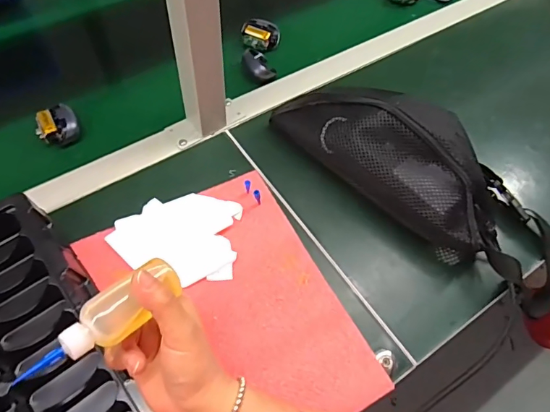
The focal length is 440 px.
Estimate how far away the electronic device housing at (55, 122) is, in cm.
53.0
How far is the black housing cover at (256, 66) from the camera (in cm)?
60.9
